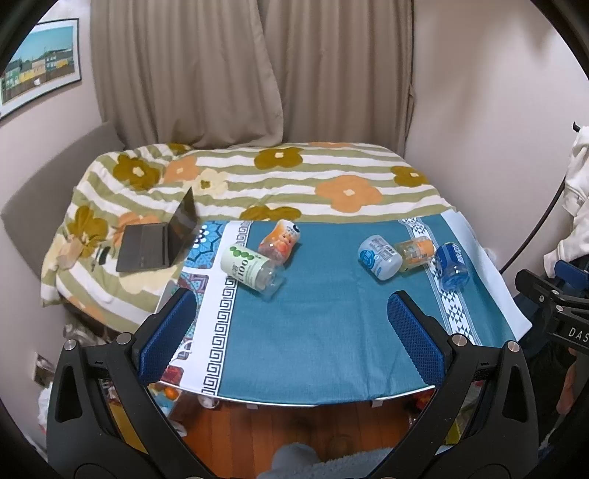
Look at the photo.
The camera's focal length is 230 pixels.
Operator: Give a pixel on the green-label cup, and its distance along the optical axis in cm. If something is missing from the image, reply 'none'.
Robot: (x=250, y=271), 37.4 cm
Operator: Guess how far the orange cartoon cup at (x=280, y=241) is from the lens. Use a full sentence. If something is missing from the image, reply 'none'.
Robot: From the viewpoint of this photo, the orange cartoon cup at (x=280, y=241) is 42.5 cm away.
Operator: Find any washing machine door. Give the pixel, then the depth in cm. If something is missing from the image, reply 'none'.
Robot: none
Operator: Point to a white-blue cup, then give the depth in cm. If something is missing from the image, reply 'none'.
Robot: (x=379, y=258), 39.1 cm
